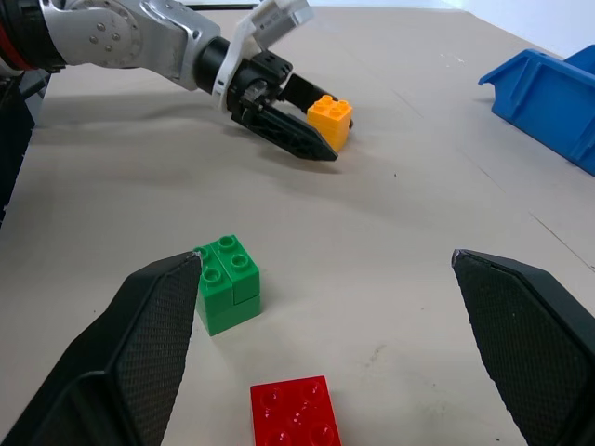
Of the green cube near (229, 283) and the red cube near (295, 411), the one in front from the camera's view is the red cube.
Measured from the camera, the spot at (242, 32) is 0.273 meters away.
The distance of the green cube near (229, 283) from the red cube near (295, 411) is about 0.065 meters.
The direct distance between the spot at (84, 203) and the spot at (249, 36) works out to 0.172 meters.
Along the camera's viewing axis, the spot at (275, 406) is 0.137 meters out.
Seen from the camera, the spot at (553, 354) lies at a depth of 0.064 meters.
